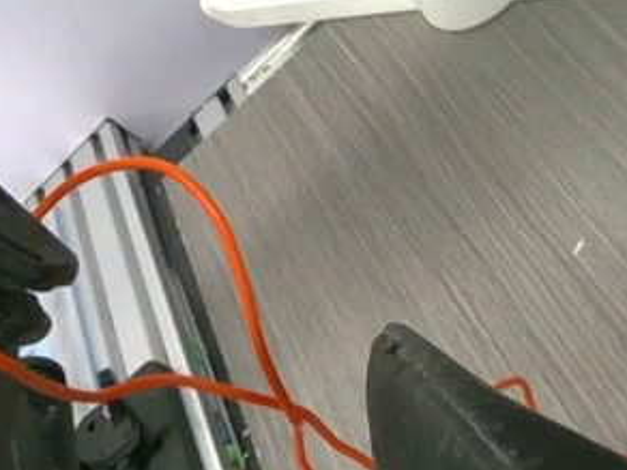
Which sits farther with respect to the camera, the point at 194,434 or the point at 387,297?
the point at 194,434

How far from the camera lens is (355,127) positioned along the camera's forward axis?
477 mm

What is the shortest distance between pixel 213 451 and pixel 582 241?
0.638 ft

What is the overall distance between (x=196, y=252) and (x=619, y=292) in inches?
9.38

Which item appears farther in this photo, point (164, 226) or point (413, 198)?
point (164, 226)

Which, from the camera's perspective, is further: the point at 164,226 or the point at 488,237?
the point at 164,226

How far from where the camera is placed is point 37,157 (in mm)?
632

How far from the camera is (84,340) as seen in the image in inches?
21.25

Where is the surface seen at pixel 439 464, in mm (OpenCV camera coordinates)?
(14, 26, 106)

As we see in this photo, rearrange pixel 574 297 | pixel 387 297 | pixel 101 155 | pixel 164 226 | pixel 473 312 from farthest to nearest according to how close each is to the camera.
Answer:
pixel 101 155 > pixel 164 226 > pixel 387 297 > pixel 473 312 > pixel 574 297

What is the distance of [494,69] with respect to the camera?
1.429 ft

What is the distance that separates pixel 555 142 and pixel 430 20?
106 mm

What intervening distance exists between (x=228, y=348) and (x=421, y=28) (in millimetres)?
189

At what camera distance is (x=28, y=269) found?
125 mm

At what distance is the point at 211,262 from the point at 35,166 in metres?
0.204

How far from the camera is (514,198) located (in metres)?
0.399

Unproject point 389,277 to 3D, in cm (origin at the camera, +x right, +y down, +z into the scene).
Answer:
(3.3, 1.9, 42.3)

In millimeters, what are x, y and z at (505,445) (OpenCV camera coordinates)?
(19, 21, 95)

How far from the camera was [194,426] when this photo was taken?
0.456 m

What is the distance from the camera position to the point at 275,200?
49.2cm

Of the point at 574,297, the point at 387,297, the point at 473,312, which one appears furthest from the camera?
the point at 387,297

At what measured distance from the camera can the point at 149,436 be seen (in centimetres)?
46.1

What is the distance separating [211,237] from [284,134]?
6.9cm
